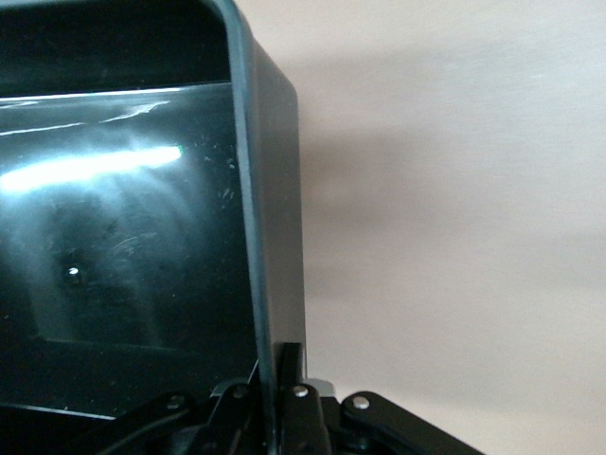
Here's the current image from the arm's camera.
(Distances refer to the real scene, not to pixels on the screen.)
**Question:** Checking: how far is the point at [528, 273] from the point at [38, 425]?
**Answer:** Straight line: 14.1 inches.

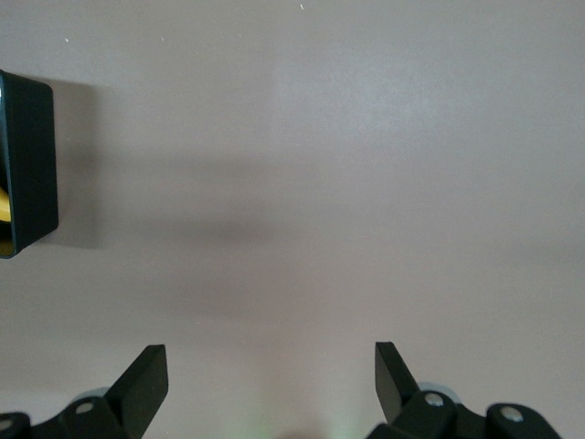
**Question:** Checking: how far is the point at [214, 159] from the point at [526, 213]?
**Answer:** Straight line: 19.1 inches.

